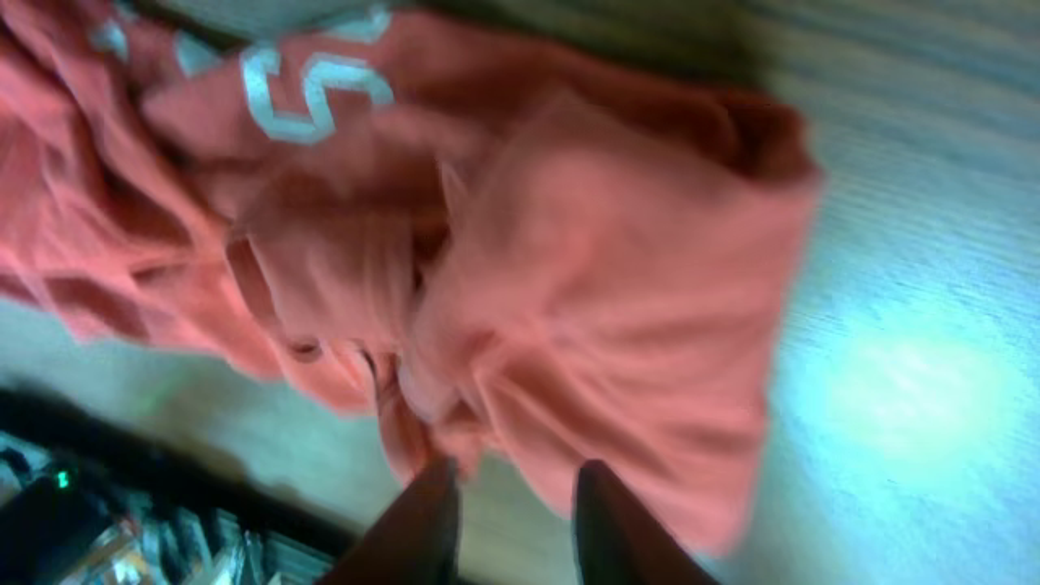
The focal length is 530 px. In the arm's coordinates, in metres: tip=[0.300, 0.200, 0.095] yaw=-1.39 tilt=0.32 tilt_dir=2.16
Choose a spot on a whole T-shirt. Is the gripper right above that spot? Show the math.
Whole T-shirt: pixel (587, 225)
Spot straight below the gripper: (580, 308)
Offset right in the picture ≈ 0.001 m
Offset up in the picture ≈ 0.025 m
Picture right, in the arm's axes = (cos(yaw), sin(yaw)) = (cos(-1.39), sin(-1.39)) = (0.180, -0.984)
Picture up, in the arm's axes = (-sin(yaw), cos(yaw)) = (0.984, 0.180)
Move = offset right × picture right + offset up × picture up = 0.001 × (0.180, -0.984) + 0.025 × (0.984, 0.180) = (0.025, 0.004) m
New position = tip + move = (0.300, 0.200) + (0.025, 0.004) = (0.325, 0.204) m
Length of the move = √(0.025² + 0.004²) = 0.025 m
Lined up (within 0.02 m)? 0.025 ≥ 0.02, so no
